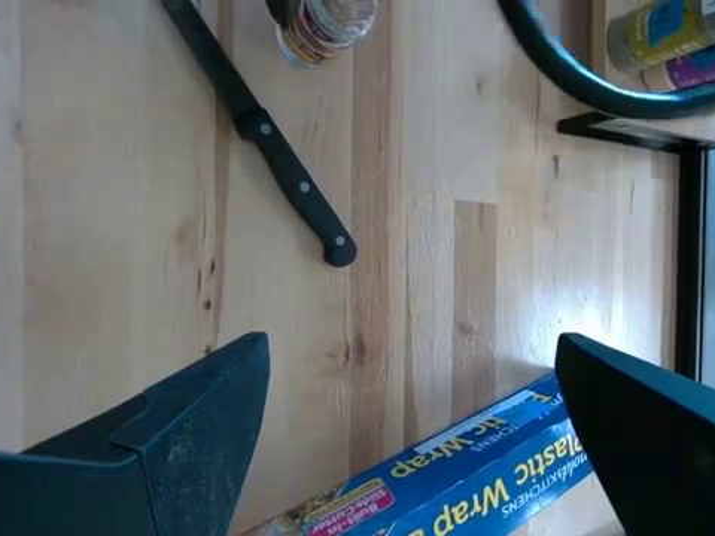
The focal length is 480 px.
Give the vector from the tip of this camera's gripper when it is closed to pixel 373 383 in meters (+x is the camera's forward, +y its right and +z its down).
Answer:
(0.218, -0.002, 0.060)

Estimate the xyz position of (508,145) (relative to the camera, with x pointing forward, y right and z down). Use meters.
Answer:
(0.383, 0.121, -0.098)

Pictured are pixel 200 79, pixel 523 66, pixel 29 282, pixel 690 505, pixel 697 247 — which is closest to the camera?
pixel 690 505

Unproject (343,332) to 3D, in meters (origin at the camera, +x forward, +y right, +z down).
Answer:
(0.315, -0.009, 0.042)

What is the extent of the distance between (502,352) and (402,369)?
0.098 meters

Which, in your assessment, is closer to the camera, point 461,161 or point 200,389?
point 200,389

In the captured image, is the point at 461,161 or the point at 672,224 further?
the point at 672,224

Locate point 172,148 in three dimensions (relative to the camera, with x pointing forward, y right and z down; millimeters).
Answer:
(261, -100, -64)

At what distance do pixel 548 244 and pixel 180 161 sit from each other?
0.302m

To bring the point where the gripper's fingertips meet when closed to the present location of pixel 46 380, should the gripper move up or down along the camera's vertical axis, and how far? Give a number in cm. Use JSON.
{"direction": "down", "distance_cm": 3.6}

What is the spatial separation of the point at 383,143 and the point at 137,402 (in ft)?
0.916

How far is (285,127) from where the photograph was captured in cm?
29.2

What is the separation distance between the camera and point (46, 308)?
0.235 meters

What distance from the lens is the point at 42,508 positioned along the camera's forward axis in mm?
43

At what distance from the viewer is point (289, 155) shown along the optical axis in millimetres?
284

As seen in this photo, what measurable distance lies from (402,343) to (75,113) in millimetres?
236

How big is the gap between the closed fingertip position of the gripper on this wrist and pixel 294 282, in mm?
196

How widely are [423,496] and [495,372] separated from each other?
132mm

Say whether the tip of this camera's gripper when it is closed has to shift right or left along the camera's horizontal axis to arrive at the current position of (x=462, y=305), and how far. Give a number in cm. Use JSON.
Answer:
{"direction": "right", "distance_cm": 6.7}

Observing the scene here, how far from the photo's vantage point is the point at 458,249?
0.361m

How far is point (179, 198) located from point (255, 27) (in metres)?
0.111

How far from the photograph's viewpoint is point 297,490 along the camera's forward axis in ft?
0.990

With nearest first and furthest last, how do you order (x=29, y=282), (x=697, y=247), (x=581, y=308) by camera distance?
(x=29, y=282) → (x=581, y=308) → (x=697, y=247)

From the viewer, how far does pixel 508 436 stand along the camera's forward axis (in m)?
0.329

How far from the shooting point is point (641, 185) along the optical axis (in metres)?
0.476

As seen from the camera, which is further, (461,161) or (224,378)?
(461,161)

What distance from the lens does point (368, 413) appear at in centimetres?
32.6
